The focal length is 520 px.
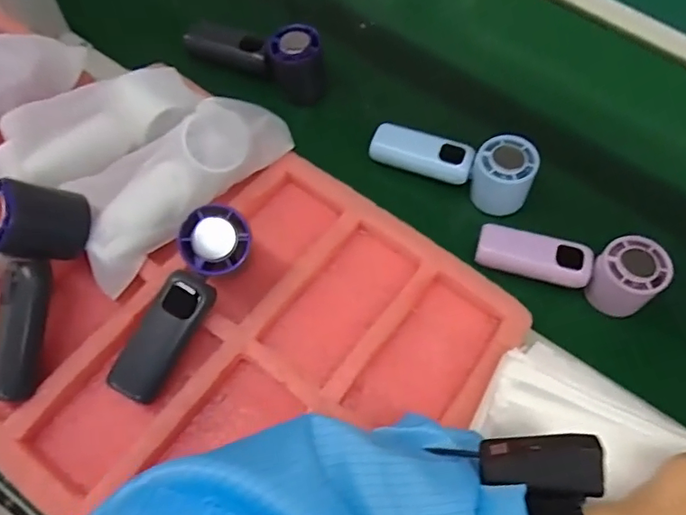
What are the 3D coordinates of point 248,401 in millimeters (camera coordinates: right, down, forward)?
(-72, 110, 398)

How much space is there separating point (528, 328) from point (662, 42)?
1.318 ft

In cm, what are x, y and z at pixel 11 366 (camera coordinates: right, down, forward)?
(-23.2, 7.6, 36.3)

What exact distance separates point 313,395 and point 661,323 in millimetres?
391

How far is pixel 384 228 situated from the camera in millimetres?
454

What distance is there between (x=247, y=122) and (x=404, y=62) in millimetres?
188

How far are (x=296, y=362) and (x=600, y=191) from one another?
354 mm

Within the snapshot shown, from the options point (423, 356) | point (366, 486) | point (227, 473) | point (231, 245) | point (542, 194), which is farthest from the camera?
point (542, 194)

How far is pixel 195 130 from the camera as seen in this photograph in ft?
1.379

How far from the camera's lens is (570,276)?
1.479 ft

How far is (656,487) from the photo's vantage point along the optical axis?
1.032 feet

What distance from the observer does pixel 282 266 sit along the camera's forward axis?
44.8cm

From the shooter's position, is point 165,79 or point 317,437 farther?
point 165,79

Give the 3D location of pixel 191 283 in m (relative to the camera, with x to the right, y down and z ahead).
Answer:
(-0.115, 0.020, 0.394)

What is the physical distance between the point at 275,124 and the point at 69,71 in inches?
7.49

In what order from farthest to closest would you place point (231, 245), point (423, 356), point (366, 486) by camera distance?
1. point (423, 356)
2. point (231, 245)
3. point (366, 486)

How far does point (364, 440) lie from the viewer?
0.301 m

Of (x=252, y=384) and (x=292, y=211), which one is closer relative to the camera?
(x=252, y=384)

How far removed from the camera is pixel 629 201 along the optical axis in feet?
1.726

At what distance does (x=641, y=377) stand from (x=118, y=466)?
512 mm

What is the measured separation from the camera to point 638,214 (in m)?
0.525

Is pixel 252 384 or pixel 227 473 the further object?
pixel 252 384

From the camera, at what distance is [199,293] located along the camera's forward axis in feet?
1.289
